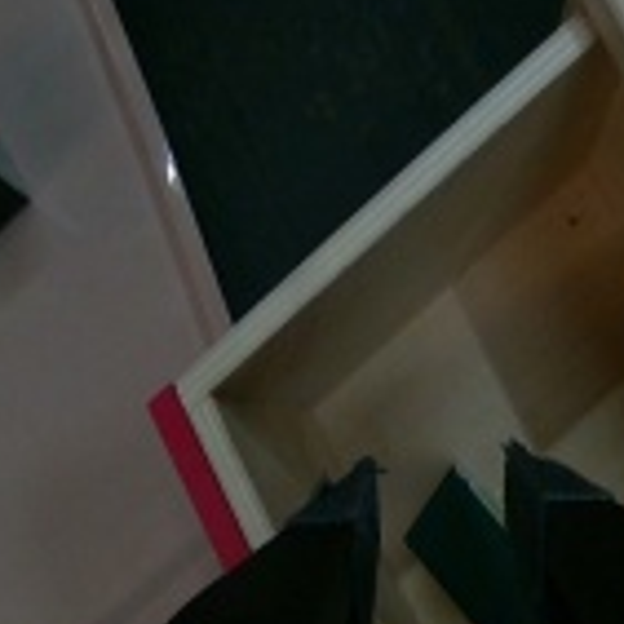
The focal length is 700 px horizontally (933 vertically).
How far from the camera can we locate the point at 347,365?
8.10 inches

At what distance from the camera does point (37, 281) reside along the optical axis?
0.246 metres

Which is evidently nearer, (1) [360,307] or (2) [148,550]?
(1) [360,307]

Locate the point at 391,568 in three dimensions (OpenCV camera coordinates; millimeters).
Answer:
(24, 59, 207)

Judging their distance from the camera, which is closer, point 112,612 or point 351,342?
point 351,342

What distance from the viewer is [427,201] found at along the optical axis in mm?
139

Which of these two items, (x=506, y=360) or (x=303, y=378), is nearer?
(x=303, y=378)

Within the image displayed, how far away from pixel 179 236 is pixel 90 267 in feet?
0.107

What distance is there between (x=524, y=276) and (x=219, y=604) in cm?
15.1

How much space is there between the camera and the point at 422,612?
204 mm

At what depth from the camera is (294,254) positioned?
23.2cm

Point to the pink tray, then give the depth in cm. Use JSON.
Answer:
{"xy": [37, 418], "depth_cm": 23.9}

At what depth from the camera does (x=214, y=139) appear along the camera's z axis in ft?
0.800

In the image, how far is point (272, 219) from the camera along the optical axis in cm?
23.6

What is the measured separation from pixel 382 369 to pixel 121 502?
9.0cm

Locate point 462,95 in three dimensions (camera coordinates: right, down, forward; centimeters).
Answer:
(5.0, -5.3, 23.1)

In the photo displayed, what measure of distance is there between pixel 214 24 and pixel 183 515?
124mm

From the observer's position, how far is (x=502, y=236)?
215 mm
